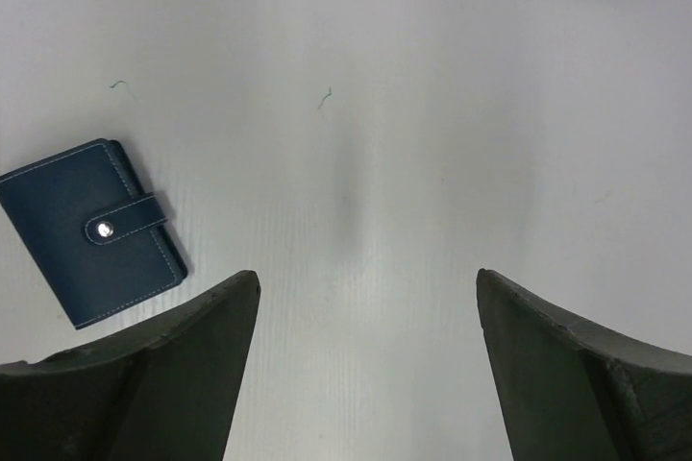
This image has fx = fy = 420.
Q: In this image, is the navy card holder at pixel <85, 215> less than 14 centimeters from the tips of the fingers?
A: nope
